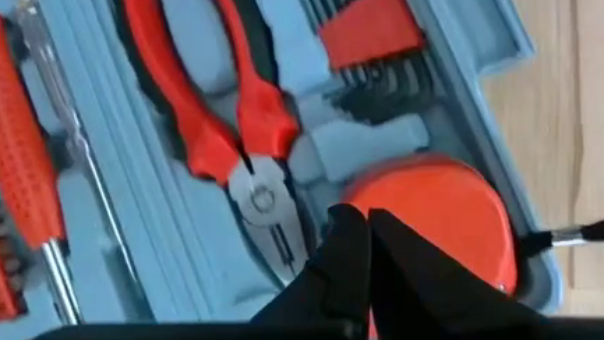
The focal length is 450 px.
Operator: distance from camera to the point at (307,287)?
Robot: 68 mm
Operator: The point at (307,287) to the round red tape measure at (441,215), how far?
Robot: 81 mm
Operator: What distance is the point at (593,84) from the camera at?
Robot: 164 mm
Operator: how far away is the round red tape measure at (441,215) from the camera in this shot
Robot: 137 mm
Operator: Tell me the distance between the camera and the point at (391,20).
Robot: 162 mm
Operator: Estimate the camera's range to the point at (82,13).
Robot: 179 mm
